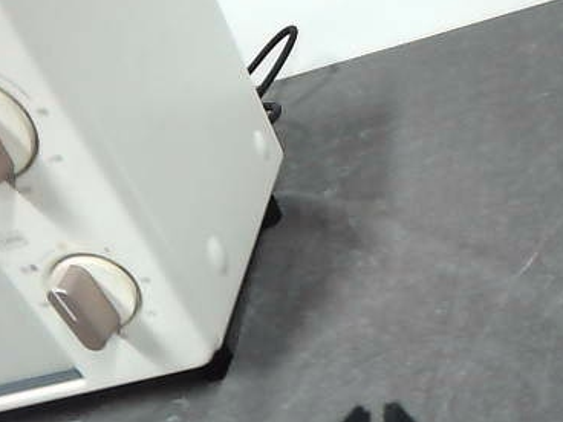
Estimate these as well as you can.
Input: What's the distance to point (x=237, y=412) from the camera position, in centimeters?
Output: Roughly 32 cm.
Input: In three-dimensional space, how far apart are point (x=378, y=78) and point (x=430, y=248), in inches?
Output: Roughly 12 in.
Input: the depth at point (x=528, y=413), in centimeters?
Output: Roughly 25 cm.
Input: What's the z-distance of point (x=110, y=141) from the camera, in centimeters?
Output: Roughly 28 cm.
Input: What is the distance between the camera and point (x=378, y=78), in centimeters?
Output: Roughly 63 cm.
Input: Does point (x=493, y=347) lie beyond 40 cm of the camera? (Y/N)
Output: N.
